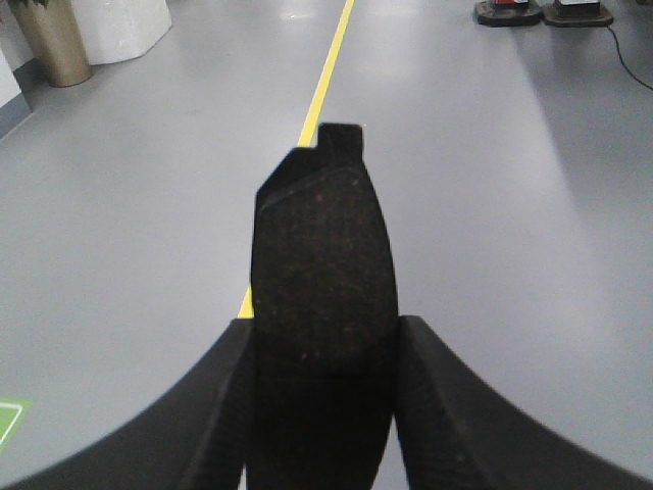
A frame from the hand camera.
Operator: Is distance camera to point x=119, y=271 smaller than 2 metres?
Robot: Yes.
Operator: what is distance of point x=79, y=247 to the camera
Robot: 1.7 metres.
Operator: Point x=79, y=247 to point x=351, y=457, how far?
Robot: 1.8 metres.
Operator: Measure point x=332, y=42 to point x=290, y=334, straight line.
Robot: 3.1 metres.
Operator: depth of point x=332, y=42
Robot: 3.0 metres.
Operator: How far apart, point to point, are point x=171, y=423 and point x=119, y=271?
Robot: 1.7 metres.
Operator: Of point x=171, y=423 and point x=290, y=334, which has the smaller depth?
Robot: Point x=171, y=423.
